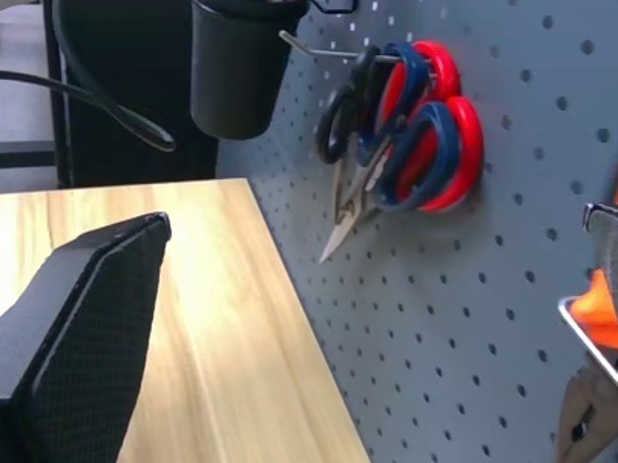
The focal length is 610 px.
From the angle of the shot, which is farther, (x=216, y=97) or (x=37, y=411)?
(x=216, y=97)

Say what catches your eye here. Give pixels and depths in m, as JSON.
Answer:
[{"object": "black-handled scissors", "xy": [347, 117], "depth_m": 0.324}]

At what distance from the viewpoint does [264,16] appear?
0.38 meters

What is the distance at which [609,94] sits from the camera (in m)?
0.21

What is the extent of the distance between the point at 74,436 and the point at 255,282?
1.539 feet

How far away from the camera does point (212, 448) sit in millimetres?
414

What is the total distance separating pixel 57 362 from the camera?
0.07m

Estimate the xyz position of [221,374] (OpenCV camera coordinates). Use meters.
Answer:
(-0.064, 0.106, 0.459)

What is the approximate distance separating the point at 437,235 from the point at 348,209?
0.285ft

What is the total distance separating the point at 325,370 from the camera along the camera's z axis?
0.48 m

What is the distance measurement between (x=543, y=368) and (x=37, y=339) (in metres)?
0.24

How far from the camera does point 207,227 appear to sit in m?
0.59

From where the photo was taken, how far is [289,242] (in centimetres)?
56.5

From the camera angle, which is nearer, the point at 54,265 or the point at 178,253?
the point at 54,265

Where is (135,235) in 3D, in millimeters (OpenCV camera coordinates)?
(-26, 1, 92)

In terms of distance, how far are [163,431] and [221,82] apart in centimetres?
24.2

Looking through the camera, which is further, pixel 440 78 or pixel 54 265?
pixel 440 78

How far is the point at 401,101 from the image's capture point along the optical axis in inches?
11.69
